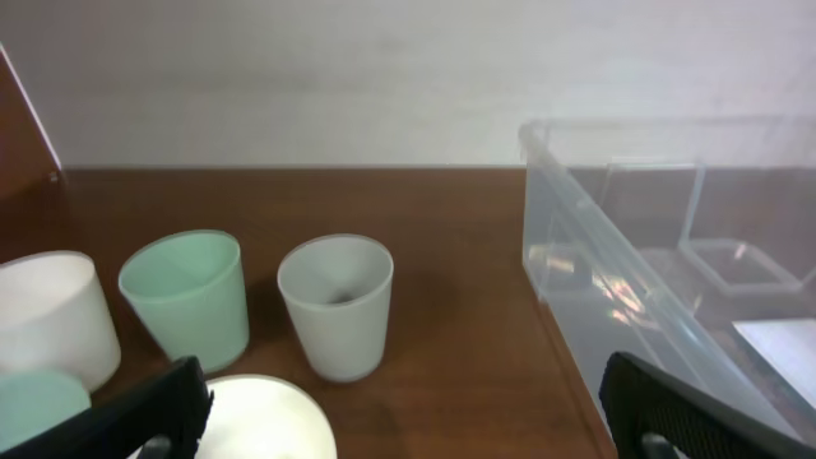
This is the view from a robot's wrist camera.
Seen from the camera, does reaching the white cup near [335, 272] from its right put the hand between the green cup near [180, 276] and the white cup near [335, 272]?
Answer: no
Pick the item nearer the photo's right edge: the green cup near [180, 276] or the white cup near [335, 272]?
Answer: the white cup
Does the left side of the frame lie nearer to the container near [670, 244] than the right side does?
Answer: no
